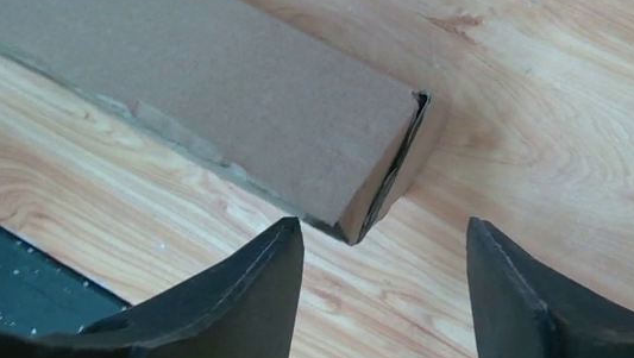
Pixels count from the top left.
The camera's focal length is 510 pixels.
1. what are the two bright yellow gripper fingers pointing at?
the gripper fingers are actually black, not yellow, and they're pointing toward the end of the long brown object.
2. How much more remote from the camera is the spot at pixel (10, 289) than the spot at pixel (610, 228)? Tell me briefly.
By about 9.6 centimetres.
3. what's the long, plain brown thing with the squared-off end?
it looks like a cardboard box.
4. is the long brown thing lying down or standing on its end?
it's lying down on the wood-grain surface.
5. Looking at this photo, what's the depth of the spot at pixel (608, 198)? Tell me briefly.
Close to 21.0 centimetres.
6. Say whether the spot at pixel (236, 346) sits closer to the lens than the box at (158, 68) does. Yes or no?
yes
